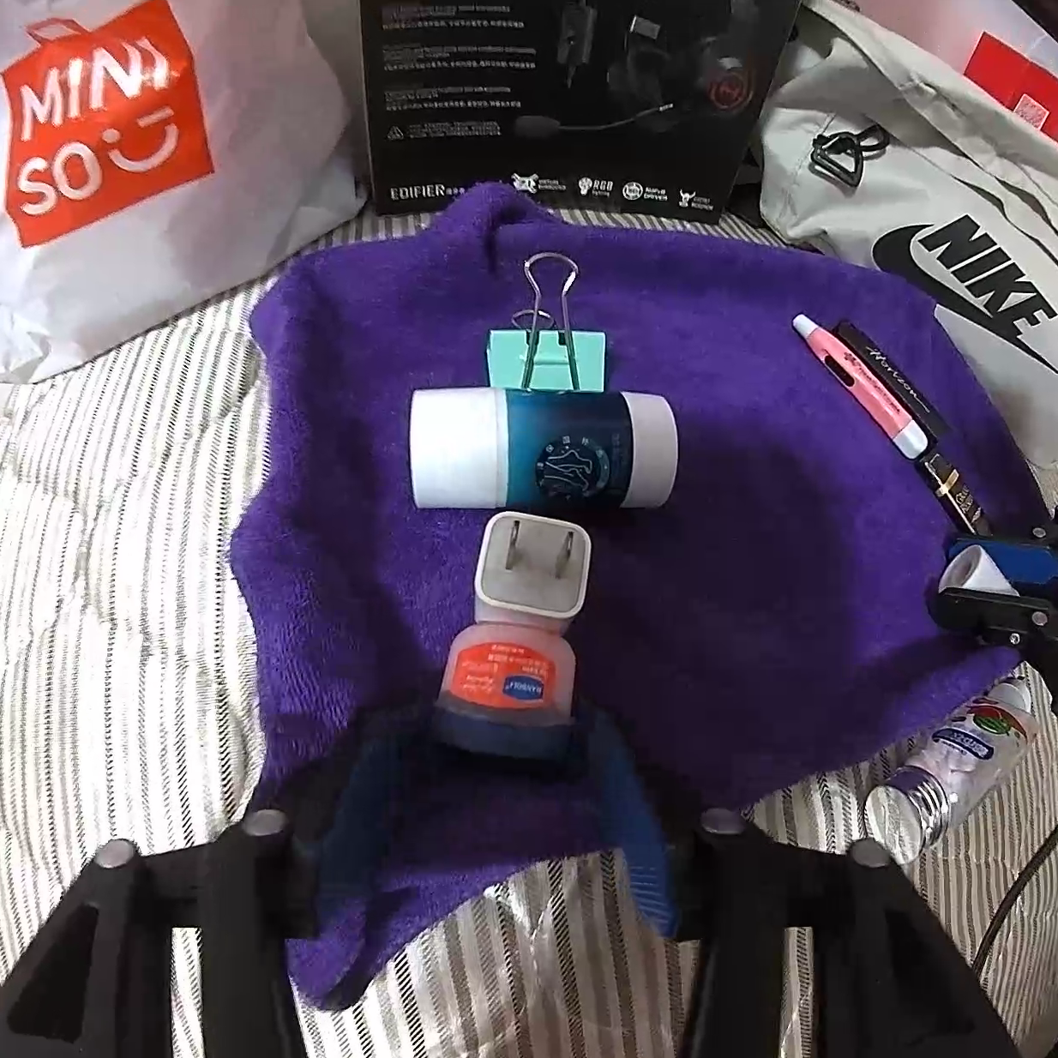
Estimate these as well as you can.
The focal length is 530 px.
What's the actual width across the white cap at (458, 427) in mm? Digits only. Answer: 26
Could you estimate how far the white cap at (458, 427) is from the camera in mm? Digits only. Answer: 135
What's the as-the-crow-flies distance from the purple towel at (758, 636) to the white cap at (458, 427) in mm? Digits only. Answer: 113
